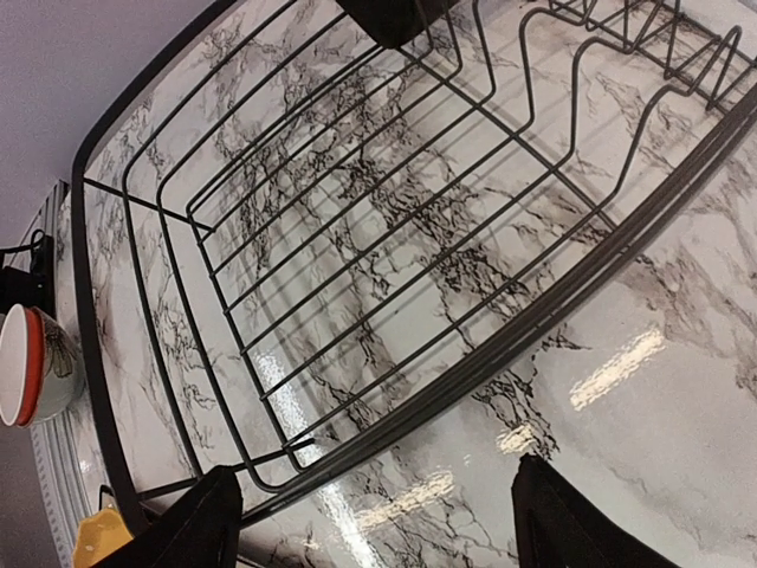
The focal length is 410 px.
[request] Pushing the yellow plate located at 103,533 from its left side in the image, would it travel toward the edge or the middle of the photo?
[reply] the middle
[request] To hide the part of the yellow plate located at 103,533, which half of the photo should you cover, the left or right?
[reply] left
